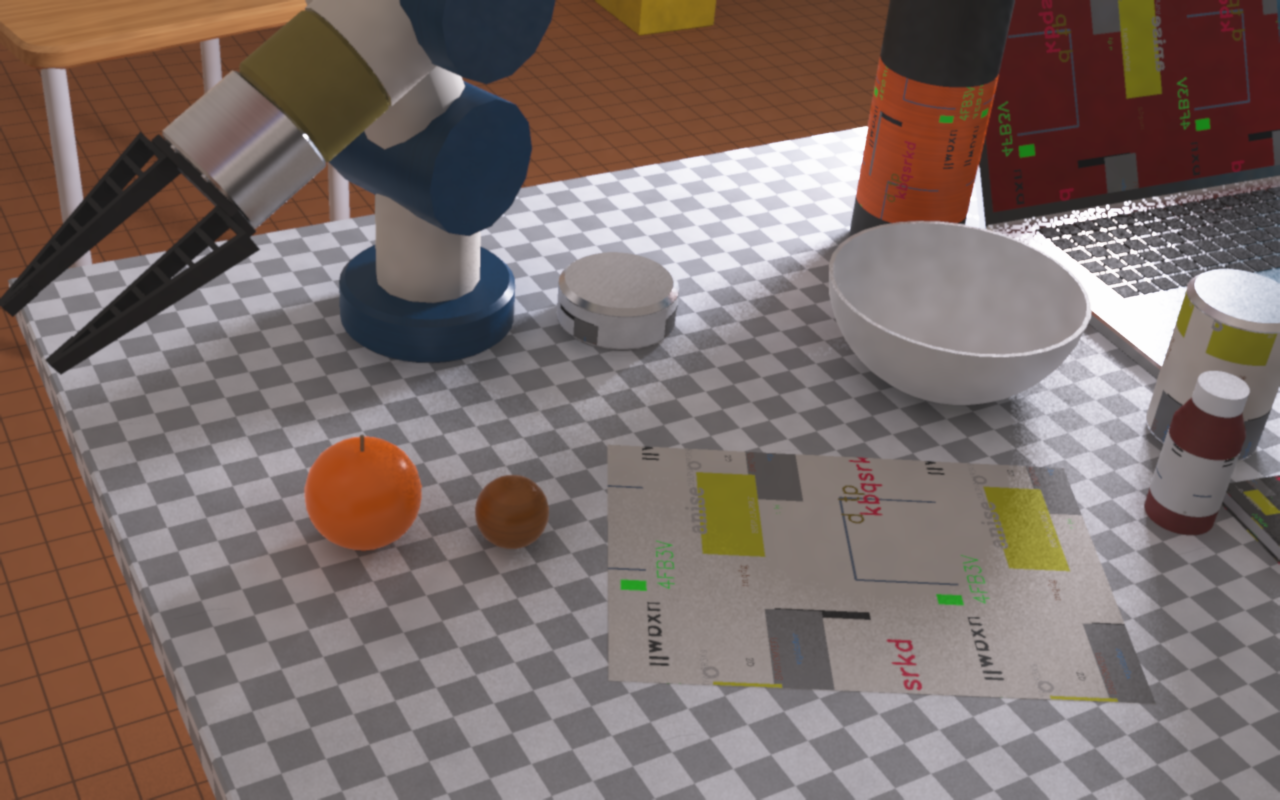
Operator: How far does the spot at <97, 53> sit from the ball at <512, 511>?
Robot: 1253mm
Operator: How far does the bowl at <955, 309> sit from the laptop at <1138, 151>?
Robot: 296mm
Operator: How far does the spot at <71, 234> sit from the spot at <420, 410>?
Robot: 245mm
